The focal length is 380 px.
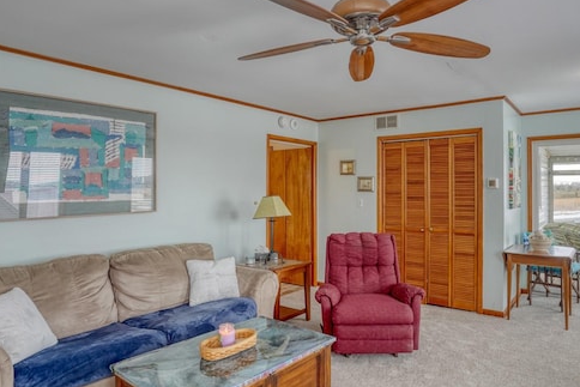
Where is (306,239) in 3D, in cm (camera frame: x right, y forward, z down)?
(26, 572, 67)

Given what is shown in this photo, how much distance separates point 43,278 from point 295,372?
73.6 inches

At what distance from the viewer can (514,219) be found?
4598 mm

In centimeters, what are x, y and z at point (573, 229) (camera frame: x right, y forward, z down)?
(373, 475, 47)

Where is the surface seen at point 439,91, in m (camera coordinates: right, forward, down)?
(1.58, 3.89, -1.07)

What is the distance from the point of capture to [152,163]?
12.2 ft

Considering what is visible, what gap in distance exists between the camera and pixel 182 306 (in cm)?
334

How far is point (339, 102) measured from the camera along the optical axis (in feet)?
14.6

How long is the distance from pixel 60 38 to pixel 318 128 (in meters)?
3.52

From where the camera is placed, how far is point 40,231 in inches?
122

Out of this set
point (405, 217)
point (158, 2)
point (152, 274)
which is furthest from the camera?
point (405, 217)

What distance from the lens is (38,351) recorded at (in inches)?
94.9

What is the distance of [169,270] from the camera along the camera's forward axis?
3.41 metres

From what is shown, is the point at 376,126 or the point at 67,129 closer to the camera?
the point at 67,129

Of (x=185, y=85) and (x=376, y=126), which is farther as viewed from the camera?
(x=376, y=126)

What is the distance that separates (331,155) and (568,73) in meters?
3.00

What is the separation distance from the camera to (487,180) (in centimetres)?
416

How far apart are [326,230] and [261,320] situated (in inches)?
112

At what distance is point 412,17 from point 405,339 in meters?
2.51

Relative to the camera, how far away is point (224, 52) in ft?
9.47

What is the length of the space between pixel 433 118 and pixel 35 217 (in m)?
4.11

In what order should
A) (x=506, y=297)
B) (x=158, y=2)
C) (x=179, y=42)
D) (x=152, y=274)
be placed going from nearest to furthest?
(x=158, y=2)
(x=179, y=42)
(x=152, y=274)
(x=506, y=297)
